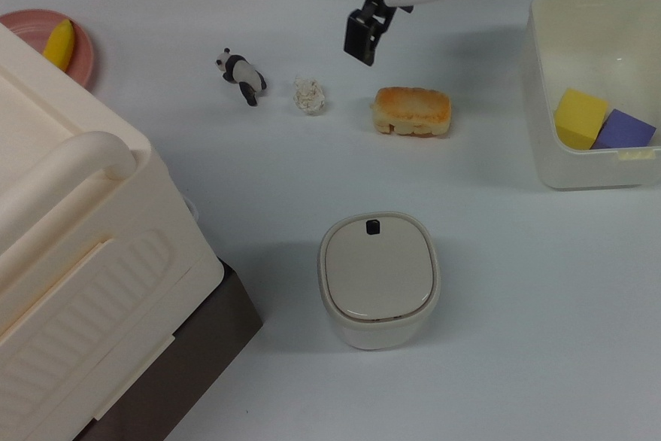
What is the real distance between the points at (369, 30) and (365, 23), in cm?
1.0
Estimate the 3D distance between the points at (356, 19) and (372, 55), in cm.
8.2
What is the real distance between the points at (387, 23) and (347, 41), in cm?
4.8
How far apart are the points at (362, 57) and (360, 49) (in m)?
0.012
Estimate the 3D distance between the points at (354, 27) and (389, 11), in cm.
4.8
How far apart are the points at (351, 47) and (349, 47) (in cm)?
0.3
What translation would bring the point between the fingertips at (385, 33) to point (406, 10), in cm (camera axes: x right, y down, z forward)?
2.6, -3.2, 1.2
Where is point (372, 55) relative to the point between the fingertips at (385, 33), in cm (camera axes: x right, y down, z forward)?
-1.5, 3.5, -3.9
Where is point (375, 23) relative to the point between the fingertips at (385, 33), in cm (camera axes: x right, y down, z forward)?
-1.1, 0.6, -7.1
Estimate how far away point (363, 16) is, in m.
0.708
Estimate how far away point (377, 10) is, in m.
0.718
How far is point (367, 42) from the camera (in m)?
0.731
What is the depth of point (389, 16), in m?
0.738
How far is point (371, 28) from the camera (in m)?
0.708
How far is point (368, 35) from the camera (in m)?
0.721
